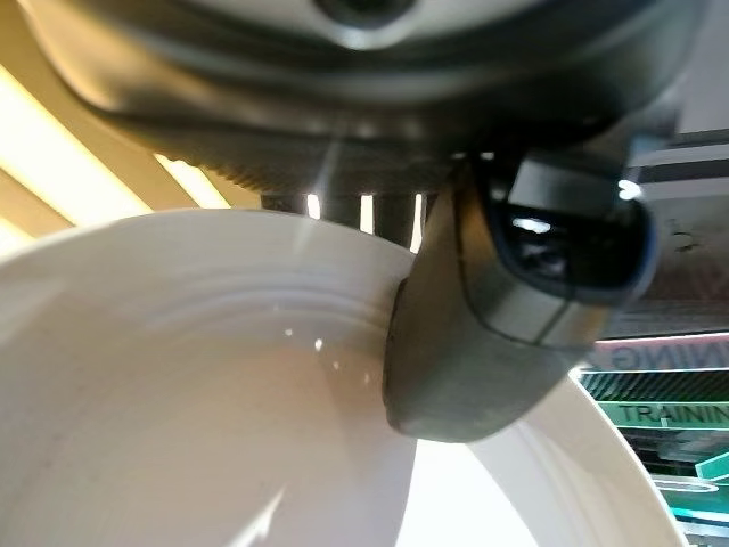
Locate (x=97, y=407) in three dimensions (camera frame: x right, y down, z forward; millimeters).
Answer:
(-66, 27, 81)

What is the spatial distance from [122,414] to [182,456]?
0.017m

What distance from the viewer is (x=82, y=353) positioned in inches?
3.09

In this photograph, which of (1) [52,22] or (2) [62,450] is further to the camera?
(2) [62,450]

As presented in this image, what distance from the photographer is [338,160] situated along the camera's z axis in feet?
0.202

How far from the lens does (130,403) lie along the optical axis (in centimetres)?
8.4

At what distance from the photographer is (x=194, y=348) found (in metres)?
0.089

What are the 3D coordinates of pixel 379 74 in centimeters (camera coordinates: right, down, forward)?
(0.0, -3.0, 4.9)

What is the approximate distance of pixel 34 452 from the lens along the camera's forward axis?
0.074 meters

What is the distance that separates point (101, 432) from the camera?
8.1 cm

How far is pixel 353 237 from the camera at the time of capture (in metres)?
0.077

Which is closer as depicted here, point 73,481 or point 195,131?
point 195,131

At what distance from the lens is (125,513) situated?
0.081 meters

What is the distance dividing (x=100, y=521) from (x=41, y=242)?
0.064m

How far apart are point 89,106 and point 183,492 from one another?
84mm

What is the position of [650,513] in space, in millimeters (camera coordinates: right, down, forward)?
(70, 58, 90)

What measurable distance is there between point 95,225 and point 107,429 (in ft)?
0.157

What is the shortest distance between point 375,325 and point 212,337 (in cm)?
4.2

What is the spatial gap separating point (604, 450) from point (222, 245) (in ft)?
0.349

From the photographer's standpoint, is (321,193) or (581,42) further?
(321,193)

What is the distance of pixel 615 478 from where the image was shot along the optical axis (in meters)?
0.090
